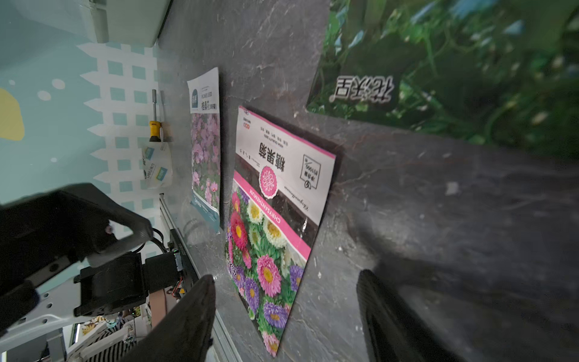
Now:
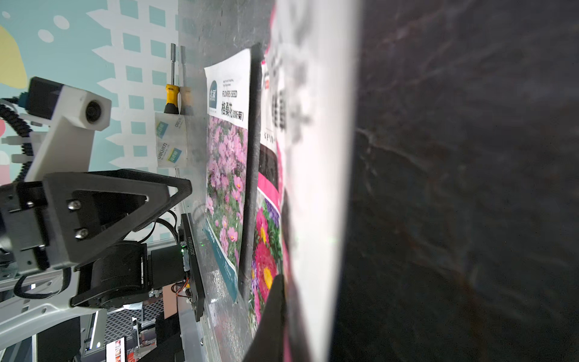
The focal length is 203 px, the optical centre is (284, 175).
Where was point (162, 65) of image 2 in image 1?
[144, 109]
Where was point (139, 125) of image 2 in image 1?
[125, 162]
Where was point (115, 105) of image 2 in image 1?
[103, 147]
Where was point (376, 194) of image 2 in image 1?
[265, 85]
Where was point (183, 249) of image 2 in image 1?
[175, 253]
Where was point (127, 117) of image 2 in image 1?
[113, 156]
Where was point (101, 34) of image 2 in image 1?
[91, 90]
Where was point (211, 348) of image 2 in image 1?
hidden
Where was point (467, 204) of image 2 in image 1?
[281, 67]
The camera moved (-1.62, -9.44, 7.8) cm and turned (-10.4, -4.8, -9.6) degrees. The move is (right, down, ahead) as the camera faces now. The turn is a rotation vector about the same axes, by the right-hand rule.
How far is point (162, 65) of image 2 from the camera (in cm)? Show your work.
In image 1: (144, 109)
Lens distortion: small, but non-square pixels can throw off triangulation
Depth by eye ≈ 49.3 cm
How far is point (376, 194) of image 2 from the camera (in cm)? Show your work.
In image 1: (265, 85)
Lens distortion: small, but non-square pixels can throw off triangulation
Depth by eye ≈ 6.0 cm
